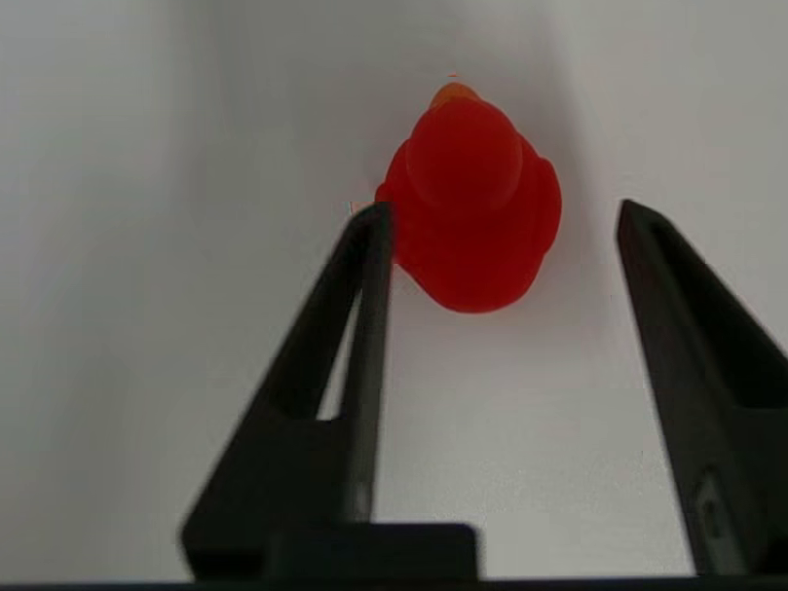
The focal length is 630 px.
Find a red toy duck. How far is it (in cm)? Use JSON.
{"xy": [470, 211], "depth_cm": 13.9}
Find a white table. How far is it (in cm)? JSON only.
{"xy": [28, 278], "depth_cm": 17.5}
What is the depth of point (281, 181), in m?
0.180
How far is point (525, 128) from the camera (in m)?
0.184
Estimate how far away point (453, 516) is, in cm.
17.1
